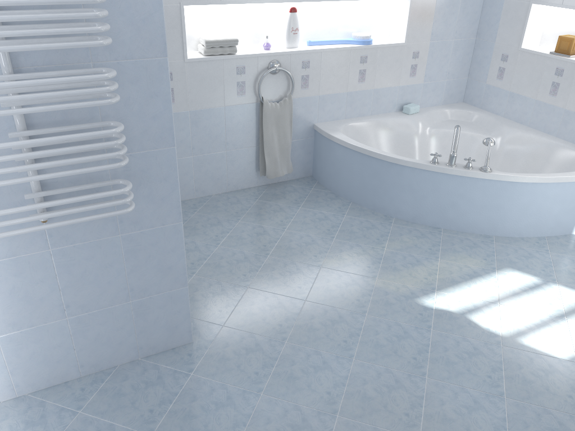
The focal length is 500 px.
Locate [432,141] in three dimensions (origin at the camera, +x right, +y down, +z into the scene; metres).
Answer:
(1.19, -0.61, 4.11)

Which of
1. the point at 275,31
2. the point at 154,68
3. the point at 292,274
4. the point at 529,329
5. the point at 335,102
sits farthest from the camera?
the point at 335,102

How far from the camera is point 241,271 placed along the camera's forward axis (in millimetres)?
2906

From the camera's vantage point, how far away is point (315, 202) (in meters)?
3.69

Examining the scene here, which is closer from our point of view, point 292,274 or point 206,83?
point 292,274

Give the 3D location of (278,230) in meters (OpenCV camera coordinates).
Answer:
(-0.06, 0.10, 3.31)

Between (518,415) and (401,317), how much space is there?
703mm

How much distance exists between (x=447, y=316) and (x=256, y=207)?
156cm

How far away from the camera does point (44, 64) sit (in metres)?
1.58

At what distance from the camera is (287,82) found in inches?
142

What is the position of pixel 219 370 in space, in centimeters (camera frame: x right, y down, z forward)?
(-31, 70, 224)

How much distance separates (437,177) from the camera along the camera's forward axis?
10.7 ft

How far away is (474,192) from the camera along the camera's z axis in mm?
3219

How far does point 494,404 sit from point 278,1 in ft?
8.81

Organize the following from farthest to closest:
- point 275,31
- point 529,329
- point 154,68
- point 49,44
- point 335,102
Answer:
point 335,102 > point 275,31 > point 529,329 > point 154,68 > point 49,44

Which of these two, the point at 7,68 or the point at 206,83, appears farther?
the point at 206,83

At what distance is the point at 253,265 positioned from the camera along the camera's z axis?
9.71ft

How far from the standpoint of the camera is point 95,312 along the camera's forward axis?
6.80 feet

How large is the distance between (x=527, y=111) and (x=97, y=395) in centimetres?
362

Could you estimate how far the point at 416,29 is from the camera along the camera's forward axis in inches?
154

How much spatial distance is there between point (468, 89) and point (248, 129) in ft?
6.89

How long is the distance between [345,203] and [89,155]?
2.31 metres

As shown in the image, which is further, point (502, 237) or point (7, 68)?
point (502, 237)
